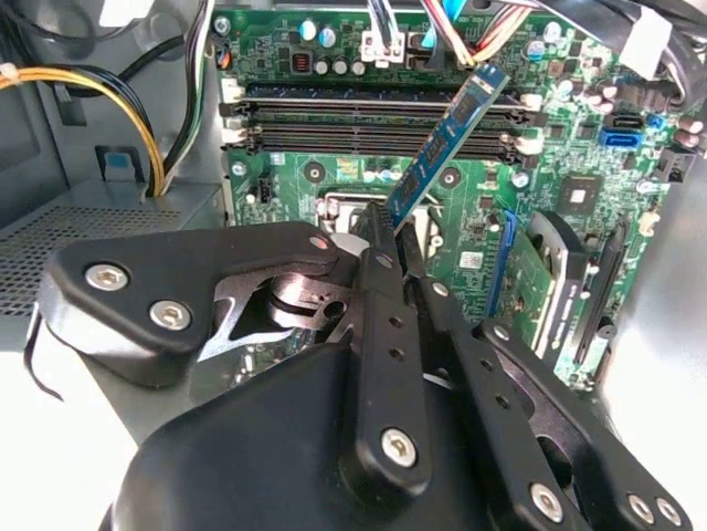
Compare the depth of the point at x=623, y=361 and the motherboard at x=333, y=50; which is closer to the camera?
the motherboard at x=333, y=50
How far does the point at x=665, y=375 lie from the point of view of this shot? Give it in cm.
24.4 centimetres
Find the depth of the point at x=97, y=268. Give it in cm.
7.4 centimetres
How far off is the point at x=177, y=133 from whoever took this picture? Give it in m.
0.252 metres
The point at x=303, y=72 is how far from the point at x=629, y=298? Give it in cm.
23.9 centimetres
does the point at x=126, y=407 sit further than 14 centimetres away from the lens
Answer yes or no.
no
